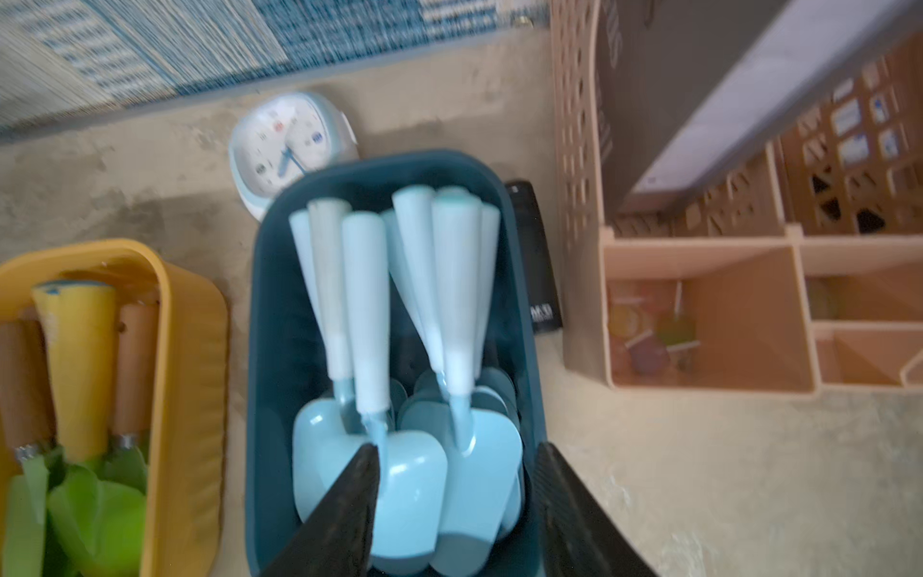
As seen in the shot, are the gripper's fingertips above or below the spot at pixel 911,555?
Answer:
above
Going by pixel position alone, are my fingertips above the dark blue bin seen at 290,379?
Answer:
no
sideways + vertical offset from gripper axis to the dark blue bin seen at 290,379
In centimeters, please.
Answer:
left 11.3 centimeters / down 6.1 centimeters
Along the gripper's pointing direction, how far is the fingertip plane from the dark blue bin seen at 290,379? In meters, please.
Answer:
0.105 meters
